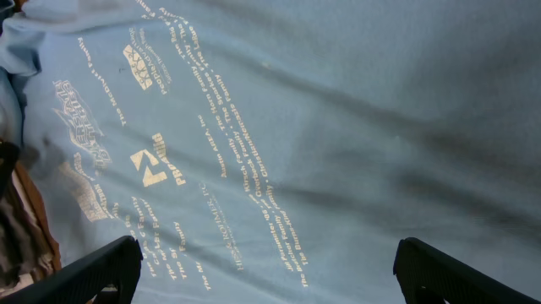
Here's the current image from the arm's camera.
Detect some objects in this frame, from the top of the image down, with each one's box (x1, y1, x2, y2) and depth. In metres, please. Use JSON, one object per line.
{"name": "blue t-shirt", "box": [0, 0, 541, 304], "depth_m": 0.199}
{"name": "brown fabric", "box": [15, 163, 61, 271], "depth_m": 0.459}
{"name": "brown fabric", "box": [8, 172, 53, 276], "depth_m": 0.476}

